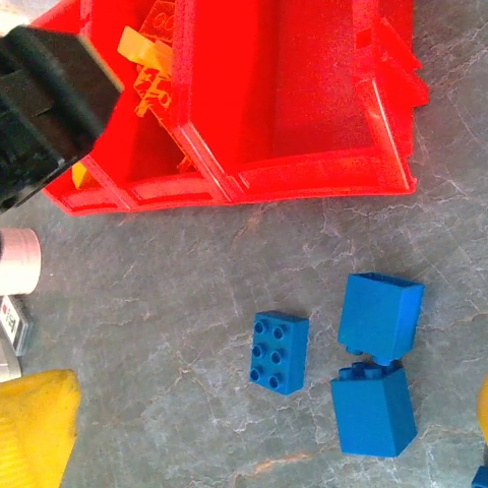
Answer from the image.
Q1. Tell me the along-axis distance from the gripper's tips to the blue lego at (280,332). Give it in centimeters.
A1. Around 13.7 cm forward.

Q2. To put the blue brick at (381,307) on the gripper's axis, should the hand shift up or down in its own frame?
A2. You'd move down.

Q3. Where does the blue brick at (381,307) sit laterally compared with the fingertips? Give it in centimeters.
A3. It's 5.2 cm right.

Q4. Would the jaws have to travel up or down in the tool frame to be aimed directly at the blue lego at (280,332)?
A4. The gripper should go down.

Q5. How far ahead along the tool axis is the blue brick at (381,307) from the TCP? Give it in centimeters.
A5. About 9.9 cm.

